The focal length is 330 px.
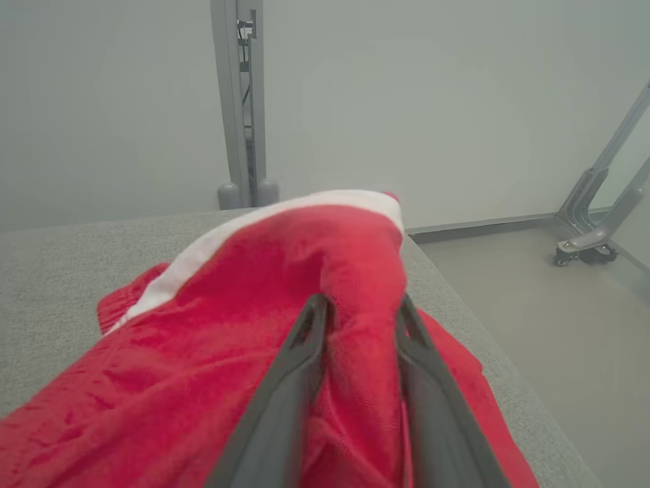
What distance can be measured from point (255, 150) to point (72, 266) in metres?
0.38

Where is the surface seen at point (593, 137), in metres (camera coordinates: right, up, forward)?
(0.687, 0.273, 0.788)

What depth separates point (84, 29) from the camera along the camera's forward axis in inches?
16.73

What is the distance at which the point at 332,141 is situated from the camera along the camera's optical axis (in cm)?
63.1

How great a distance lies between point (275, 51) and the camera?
0.51 metres

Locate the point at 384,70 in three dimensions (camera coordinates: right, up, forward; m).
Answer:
(0.101, 0.299, 0.563)

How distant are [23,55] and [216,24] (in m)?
0.24

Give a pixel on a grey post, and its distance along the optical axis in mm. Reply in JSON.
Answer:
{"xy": [258, 135], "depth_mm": 583}

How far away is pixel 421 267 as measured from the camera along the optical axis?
313mm

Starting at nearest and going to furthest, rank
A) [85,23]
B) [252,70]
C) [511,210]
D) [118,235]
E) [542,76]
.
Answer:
[118,235]
[85,23]
[252,70]
[542,76]
[511,210]

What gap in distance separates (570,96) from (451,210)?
36.0 centimetres

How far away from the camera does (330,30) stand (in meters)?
0.51

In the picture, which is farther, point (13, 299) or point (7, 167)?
point (7, 167)

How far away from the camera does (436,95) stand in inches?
24.22

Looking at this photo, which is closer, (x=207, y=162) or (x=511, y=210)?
(x=207, y=162)

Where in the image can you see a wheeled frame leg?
[587,247]

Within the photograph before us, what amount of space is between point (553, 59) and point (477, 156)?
23.3 centimetres

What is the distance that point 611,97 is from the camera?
71.5 centimetres

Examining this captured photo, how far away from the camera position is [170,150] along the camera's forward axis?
0.56 meters
